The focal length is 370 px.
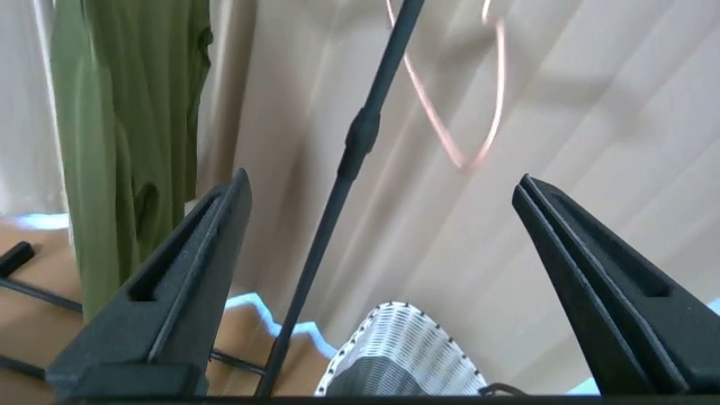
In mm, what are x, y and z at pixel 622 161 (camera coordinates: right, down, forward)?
(418, -69, 579)

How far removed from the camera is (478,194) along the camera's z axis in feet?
2.226

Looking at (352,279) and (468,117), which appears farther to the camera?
(352,279)

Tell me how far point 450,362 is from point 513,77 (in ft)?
1.532

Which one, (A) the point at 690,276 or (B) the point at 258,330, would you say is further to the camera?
(B) the point at 258,330

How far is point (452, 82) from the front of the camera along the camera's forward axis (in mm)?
568

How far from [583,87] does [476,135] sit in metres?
0.165

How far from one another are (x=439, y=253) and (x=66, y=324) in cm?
84.5

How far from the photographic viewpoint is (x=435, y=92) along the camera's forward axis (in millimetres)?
583

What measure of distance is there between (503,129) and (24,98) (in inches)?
32.54

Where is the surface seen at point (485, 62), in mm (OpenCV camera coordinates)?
(187, -212, 544)

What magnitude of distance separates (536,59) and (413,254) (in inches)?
17.52

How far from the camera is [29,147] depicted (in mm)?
714

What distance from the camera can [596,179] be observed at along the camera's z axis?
0.609 meters

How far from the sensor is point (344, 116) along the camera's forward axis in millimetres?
639

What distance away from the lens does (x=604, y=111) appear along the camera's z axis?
0.546 metres

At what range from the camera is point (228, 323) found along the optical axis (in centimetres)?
101.4

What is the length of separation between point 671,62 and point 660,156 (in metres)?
0.145

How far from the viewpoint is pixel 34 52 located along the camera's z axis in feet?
1.869

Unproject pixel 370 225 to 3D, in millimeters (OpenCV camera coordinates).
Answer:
(23, 45, 781)
